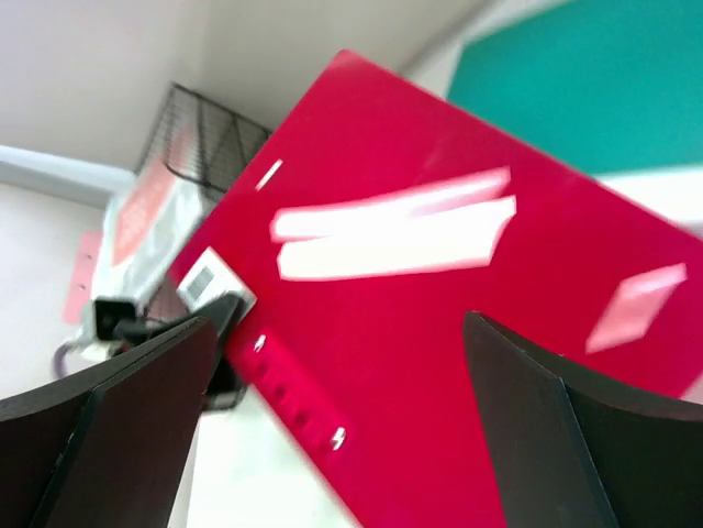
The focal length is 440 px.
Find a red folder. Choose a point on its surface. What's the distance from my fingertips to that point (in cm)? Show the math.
Where the fingertips would meet: at (338, 323), depth: about 14.9 cm
Red folder: at (389, 215), depth: about 28.2 cm
Ahead = object depth - fingertip depth = 28.2 - 14.9 = 13.3 cm
Right of the fingertips: about 2.8 cm
Down from the fingertips: about -5.3 cm
Straight-line distance = sqrt(ahead^2 + right^2 + down^2) = sqrt(13.3^2 + 2.8^2 + (-5.3)^2) = 14.6 cm
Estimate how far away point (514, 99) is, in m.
0.42
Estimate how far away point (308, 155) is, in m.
0.33
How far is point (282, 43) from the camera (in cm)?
59.3
